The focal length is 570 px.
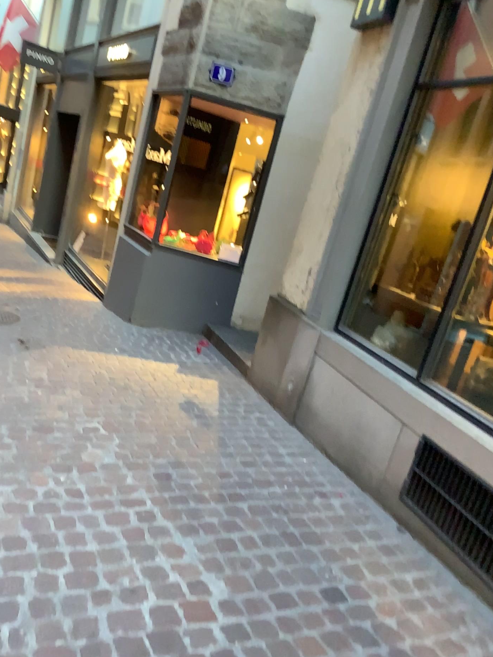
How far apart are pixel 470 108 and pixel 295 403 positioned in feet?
6.74

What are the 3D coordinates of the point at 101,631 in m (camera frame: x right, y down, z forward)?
(-0.41, 0.86, 1.62)

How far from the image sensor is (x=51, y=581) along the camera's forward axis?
70.5 inches

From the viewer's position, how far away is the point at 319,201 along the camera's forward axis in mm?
3891

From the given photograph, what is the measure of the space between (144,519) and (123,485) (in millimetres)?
270

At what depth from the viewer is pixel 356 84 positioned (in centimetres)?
370

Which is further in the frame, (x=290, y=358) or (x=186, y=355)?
(x=186, y=355)

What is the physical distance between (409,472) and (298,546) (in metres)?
0.70

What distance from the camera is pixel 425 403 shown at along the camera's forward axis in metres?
2.67

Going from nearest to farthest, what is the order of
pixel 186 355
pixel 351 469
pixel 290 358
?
pixel 351 469 → pixel 290 358 → pixel 186 355

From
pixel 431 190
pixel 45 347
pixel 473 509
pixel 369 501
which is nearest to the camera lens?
pixel 473 509

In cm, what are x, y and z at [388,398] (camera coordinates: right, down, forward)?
(72, 35, 286)

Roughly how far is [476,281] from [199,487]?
164cm

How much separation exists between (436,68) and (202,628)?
3.09m

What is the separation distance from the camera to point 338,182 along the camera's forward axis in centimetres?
367

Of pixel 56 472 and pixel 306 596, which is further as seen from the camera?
pixel 56 472

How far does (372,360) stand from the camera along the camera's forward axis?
3110 millimetres

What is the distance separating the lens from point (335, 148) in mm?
3760

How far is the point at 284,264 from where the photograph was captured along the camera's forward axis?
430 cm

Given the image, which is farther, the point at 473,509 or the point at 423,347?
the point at 423,347

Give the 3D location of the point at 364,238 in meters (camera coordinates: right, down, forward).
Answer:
(0.71, -0.54, 3.42)

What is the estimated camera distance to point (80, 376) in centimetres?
376

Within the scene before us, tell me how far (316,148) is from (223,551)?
2973mm
